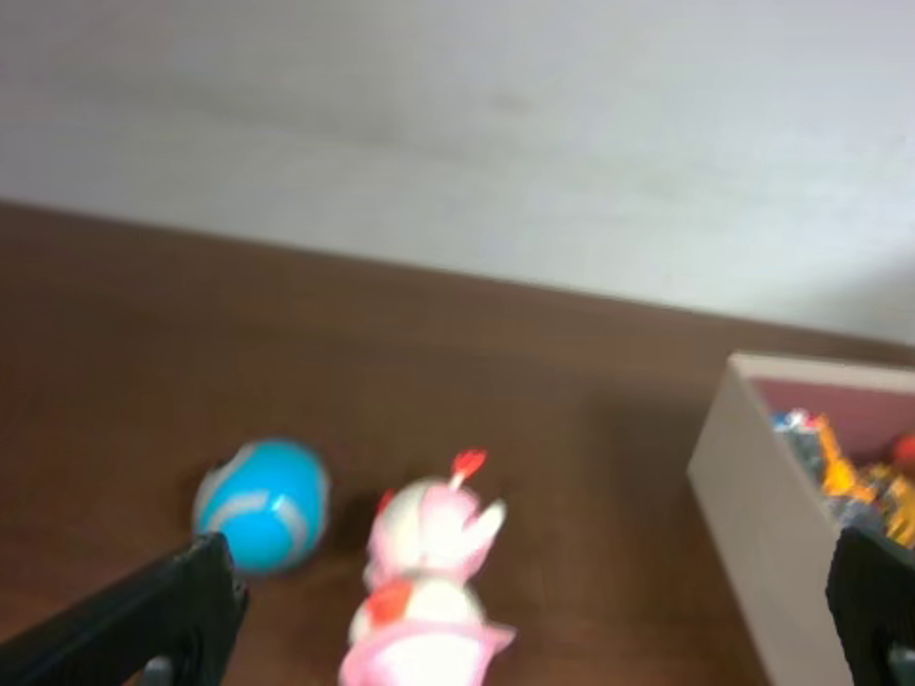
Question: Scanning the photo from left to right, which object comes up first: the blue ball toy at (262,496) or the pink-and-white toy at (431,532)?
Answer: the blue ball toy

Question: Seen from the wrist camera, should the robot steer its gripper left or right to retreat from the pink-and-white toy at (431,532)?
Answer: right

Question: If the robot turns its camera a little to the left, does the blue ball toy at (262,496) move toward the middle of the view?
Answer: yes

